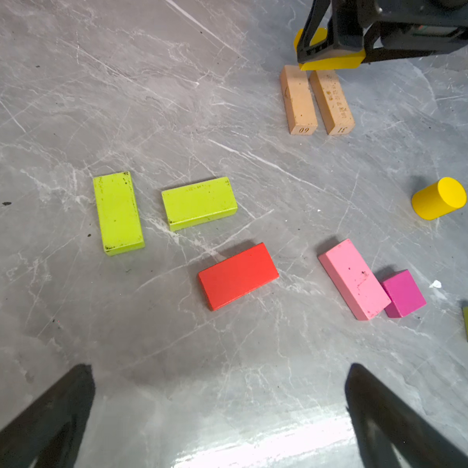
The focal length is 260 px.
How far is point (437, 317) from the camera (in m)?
0.240
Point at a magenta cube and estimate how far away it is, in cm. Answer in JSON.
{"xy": [403, 293], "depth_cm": 22.5}
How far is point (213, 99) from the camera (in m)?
0.277
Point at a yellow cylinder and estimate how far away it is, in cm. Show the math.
Pixel: (438, 197)
Edges: (431, 184), (446, 213)
Span in the image = √((446 - 431)² + (213 - 184)²) = 33 px
Real span ≈ 2.9 cm
Distance from the camera = focal length × real span / span in the image = 260 × 2.9 / 33 = 22.8 cm
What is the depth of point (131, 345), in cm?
19.6
